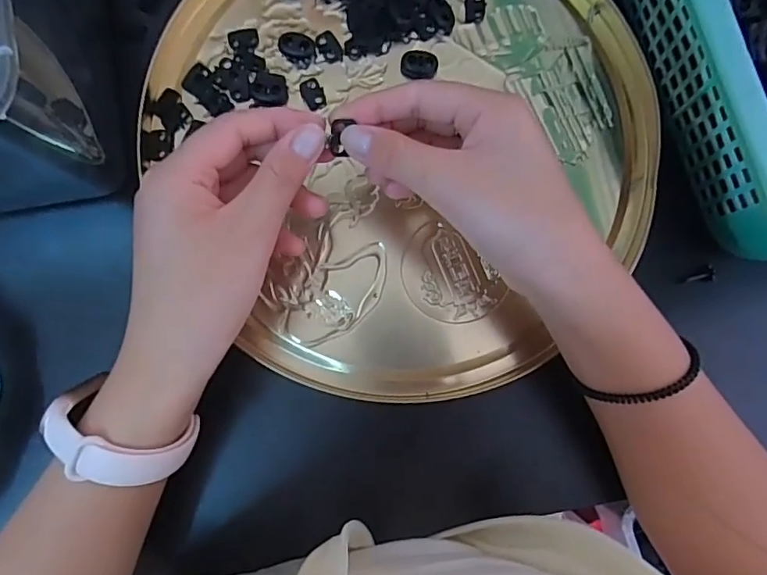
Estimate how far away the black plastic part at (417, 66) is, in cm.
32.1
